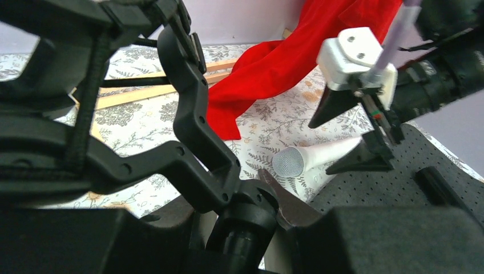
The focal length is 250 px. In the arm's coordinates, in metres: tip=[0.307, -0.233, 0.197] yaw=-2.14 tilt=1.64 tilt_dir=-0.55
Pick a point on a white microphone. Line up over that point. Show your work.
White microphone: pixel (294, 160)
Where the gripper would land: (201, 264)
Offset right in the image ≈ 0.115 m
Offset up in the image ≈ 0.141 m
Image right, in the arm's axes = (cos(yaw), sin(yaw)) = (cos(-2.14), sin(-2.14)) = (-0.539, -0.842)
Image up, in the arm's axes = (-sin(yaw), cos(yaw)) = (0.842, -0.539)
Move = offset right * image right + offset up * image up = 0.115 * (-0.539, -0.842) + 0.141 * (0.842, -0.539) = (0.057, -0.173) m
Goal = tip + move = (0.307, -0.233) + (0.057, -0.173) = (0.364, -0.406) m
Distance to move = sqrt(0.057^2 + (-0.173)^2) = 0.182 m
Already lined up (within 0.02 m)? 0.182 >= 0.02, so no
